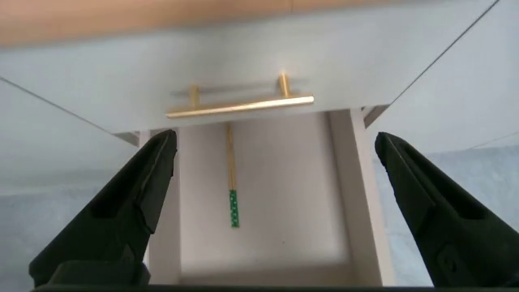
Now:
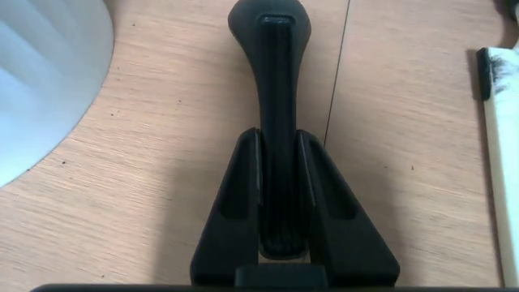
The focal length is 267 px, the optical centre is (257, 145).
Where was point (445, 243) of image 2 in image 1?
out of view
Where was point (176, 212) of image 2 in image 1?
out of view
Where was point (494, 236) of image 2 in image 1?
out of view
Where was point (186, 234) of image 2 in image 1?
out of view
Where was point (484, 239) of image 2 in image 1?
out of view
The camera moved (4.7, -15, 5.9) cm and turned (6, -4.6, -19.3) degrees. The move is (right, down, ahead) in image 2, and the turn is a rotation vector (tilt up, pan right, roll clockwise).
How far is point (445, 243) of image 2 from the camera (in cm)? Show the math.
Match in image 1: out of view, so can't triangulate
Depth by eye ~ 13.0 cm
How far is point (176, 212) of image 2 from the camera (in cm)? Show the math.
Match in image 1: out of view, so can't triangulate
Depth by eye ~ 14.0 cm
